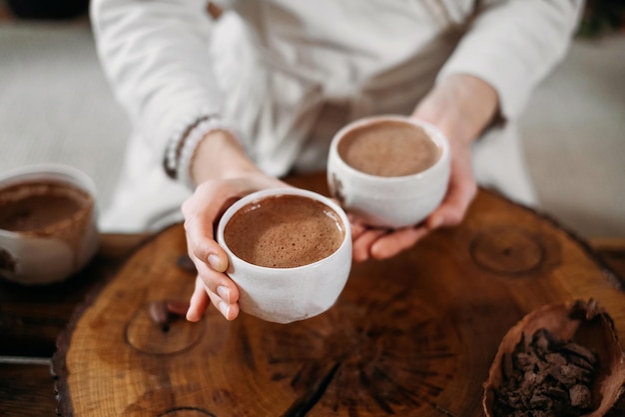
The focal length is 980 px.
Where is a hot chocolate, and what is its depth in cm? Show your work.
Pixel: (284, 232)
Endpoints: (224, 234), (344, 229)
Apparent span = sqrt((344 - 224)^2 + (234 - 229)^2) = 120 px
Real span: about 8.2 cm
Distance from the camera = focal length * real span / apparent span = 980 * 8.2 / 120 = 67.0 cm
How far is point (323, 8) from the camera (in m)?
0.860
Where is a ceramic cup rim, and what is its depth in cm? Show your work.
Pixel: (282, 193)
Endpoints: (218, 224), (348, 222)
Apparent span = sqrt((348 - 218)^2 + (224 - 222)^2) = 130 px
Real span: about 9.0 cm
Distance from the camera = focal length * real span / apparent span = 980 * 9.0 / 130 = 67.8 cm
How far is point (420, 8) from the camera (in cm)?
87.5
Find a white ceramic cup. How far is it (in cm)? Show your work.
Pixel: (289, 281)
Endpoints: (229, 261), (346, 280)
Apparent span = sqrt((346 - 229)^2 + (280 - 261)^2) = 119 px
Real span: about 7.6 cm
Distance from the camera = focal length * real span / apparent span = 980 * 7.6 / 119 = 62.6 cm
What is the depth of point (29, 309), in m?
0.786
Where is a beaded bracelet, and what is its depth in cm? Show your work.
Pixel: (189, 146)
Endpoints: (168, 175), (215, 115)
Apparent span = sqrt((215 - 168)^2 + (175 - 115)^2) = 76 px
Real span: about 6.2 cm
Distance from the camera = focal length * real span / apparent span = 980 * 6.2 / 76 = 79.9 cm
